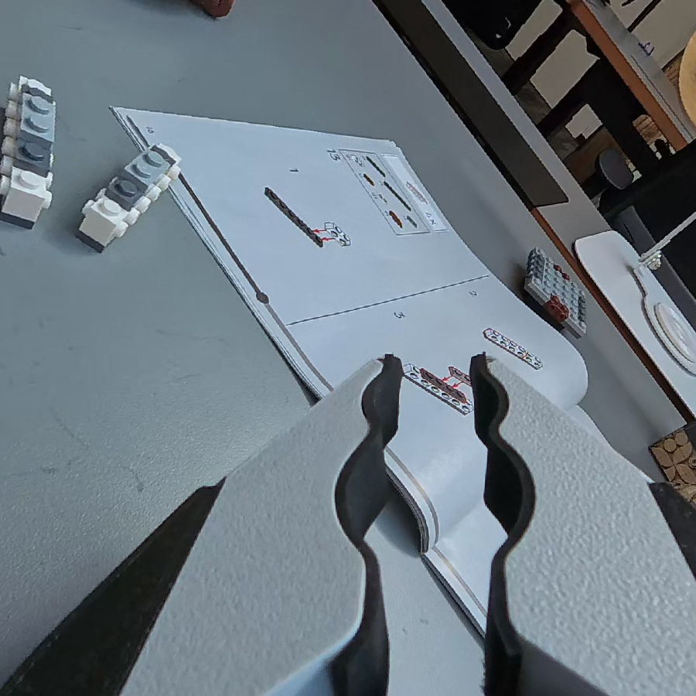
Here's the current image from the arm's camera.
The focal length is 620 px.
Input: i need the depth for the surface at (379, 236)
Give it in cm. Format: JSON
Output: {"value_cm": 31.2}
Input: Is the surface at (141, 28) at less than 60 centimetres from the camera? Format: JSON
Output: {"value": true}
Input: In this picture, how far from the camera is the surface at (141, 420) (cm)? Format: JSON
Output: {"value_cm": 17.8}
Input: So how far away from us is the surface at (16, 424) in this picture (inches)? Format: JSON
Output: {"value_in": 6.3}
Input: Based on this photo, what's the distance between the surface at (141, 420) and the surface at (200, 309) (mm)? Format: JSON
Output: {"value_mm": 50}
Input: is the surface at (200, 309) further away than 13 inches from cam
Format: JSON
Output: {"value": false}
